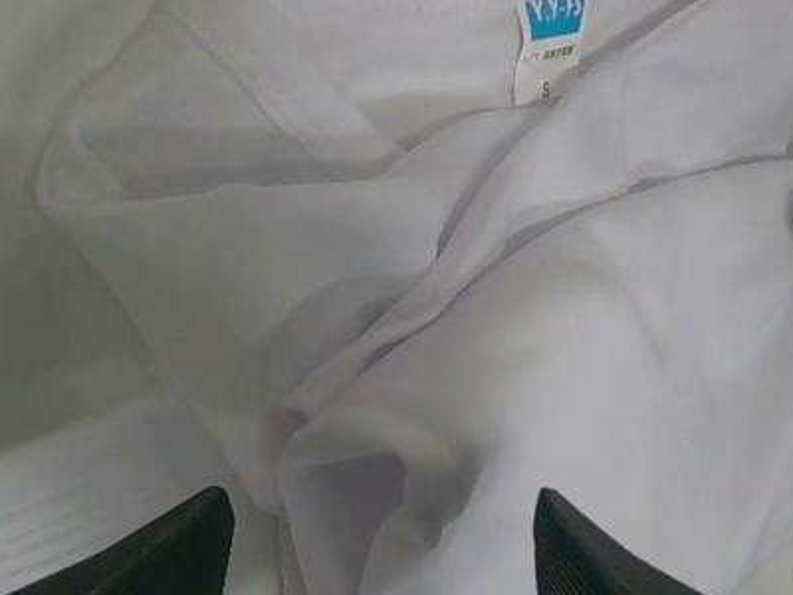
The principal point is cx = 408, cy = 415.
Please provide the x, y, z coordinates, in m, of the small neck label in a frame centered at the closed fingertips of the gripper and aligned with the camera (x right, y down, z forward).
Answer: 0.044, -0.123, 0.053
